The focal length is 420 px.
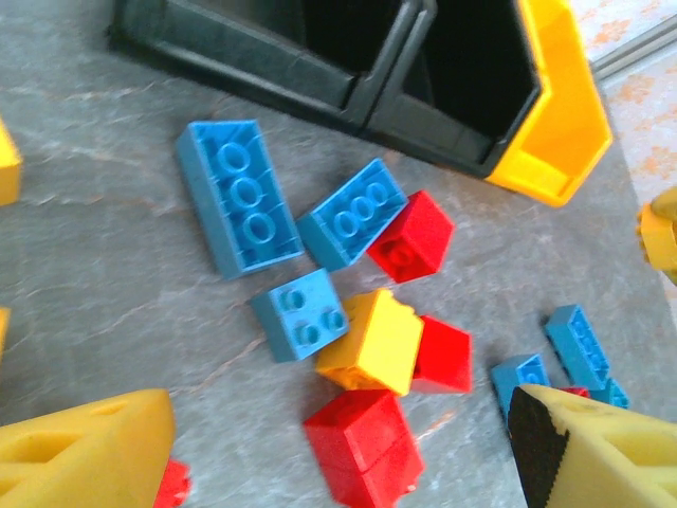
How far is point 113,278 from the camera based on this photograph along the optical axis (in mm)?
154

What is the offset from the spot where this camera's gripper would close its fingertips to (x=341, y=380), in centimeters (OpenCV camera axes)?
(0.3, 2.5, 10.5)

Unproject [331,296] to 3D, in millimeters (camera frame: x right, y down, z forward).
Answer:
(-1, 19, 191)

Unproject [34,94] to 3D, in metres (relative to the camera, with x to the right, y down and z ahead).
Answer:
(-0.112, -0.060, 0.154)

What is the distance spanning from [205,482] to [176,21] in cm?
17.2

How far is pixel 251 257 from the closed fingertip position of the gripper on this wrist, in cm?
9.4

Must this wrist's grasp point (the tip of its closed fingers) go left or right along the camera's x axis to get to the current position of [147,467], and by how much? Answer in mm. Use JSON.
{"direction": "left", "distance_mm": 39}

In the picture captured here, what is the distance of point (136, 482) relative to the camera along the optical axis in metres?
0.080

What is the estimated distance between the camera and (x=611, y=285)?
47.4 centimetres

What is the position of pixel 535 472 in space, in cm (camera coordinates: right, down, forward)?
(4.0, 4.3, 8.1)

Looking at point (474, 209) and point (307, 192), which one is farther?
point (474, 209)

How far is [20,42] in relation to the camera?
15.6 centimetres

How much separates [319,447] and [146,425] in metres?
0.112

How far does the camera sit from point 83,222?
15.3cm

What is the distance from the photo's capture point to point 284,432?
0.590 ft

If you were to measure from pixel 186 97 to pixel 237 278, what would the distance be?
0.291 ft

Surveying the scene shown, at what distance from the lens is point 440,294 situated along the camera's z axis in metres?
0.272

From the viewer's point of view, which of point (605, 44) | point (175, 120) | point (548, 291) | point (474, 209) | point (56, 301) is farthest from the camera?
point (605, 44)

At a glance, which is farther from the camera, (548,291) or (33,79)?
(548,291)

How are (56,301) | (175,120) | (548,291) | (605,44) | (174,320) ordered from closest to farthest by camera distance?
(56,301)
(174,320)
(175,120)
(548,291)
(605,44)

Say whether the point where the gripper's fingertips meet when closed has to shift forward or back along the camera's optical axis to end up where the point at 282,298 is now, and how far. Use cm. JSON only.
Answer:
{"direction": "forward", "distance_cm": 7.9}

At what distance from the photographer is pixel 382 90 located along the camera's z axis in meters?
0.210

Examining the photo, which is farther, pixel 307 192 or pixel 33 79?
pixel 307 192

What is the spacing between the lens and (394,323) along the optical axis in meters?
0.194

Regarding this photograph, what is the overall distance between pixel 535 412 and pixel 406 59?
17.7cm

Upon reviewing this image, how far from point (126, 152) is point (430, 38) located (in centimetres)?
27.0

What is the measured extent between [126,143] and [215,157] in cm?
3.7
